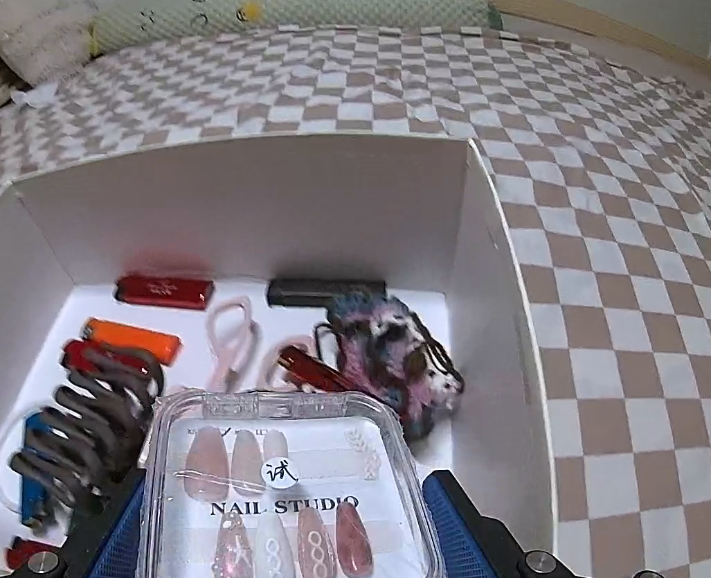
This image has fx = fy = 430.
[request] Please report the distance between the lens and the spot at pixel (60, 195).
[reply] roughly 9.4 in
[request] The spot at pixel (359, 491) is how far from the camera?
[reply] roughly 4.0 in
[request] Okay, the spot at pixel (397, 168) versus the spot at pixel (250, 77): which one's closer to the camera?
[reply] the spot at pixel (397, 168)
